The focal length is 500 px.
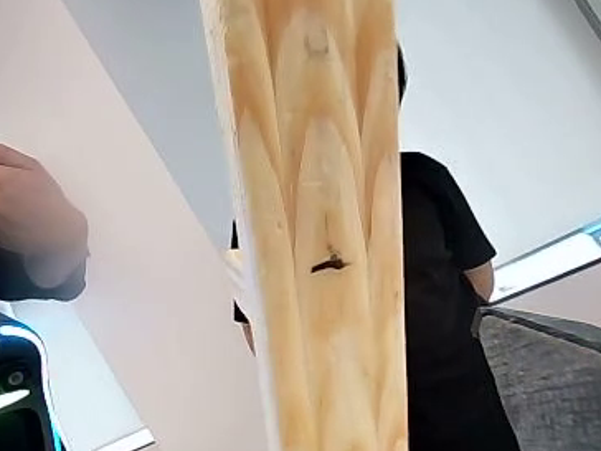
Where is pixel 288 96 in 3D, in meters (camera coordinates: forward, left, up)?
(0.106, 0.003, 0.025)

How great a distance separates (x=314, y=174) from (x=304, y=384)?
0.049 metres

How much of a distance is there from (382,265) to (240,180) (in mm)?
39

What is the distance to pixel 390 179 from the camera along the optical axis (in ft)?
0.386

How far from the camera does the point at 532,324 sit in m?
0.087

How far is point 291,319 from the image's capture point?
0.115 m

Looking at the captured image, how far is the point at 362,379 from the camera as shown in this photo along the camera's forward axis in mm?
119

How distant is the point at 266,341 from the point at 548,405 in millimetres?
57

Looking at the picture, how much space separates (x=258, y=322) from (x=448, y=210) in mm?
928

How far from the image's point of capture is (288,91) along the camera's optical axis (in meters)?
0.105

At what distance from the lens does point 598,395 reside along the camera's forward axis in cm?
7.1

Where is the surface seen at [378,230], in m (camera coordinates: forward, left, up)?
(0.118, -0.017, -0.001)

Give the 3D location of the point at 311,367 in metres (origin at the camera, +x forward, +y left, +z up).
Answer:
(0.117, -0.003, -0.034)

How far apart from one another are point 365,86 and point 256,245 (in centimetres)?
3.9

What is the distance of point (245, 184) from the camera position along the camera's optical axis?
10.7 centimetres

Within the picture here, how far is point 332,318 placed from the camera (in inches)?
4.65

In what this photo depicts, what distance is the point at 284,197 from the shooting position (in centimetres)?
10.9
